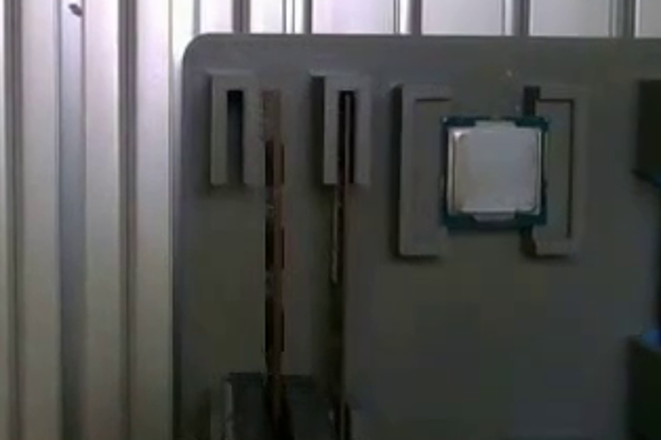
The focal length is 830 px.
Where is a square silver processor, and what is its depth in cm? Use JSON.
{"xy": [493, 163], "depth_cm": 27.7}
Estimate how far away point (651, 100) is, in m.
0.28
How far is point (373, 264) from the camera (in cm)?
28.9
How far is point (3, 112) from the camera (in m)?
0.29
